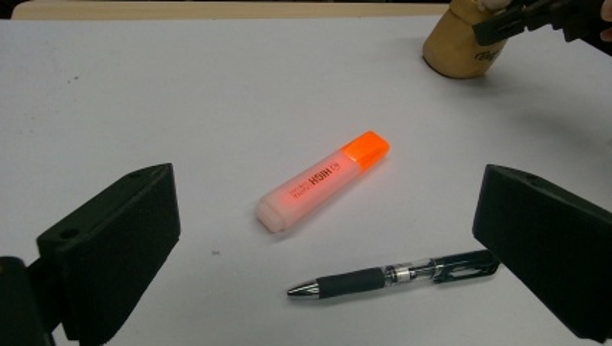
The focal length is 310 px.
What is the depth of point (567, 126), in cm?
33.9
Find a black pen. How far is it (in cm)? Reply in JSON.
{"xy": [393, 274], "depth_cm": 17.9}
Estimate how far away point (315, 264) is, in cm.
18.5
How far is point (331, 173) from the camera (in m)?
0.212
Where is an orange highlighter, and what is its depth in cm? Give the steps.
Location: (325, 180)
Endpoints: (313, 166), (332, 195)
Size in pixels = √((332 − 313)² + (195 − 166)²) = 35 px
Real size ≈ 2.3 cm
Distance from the camera = focal length × real size / size in pixels = 310 × 2.3 / 35 = 20.4 cm
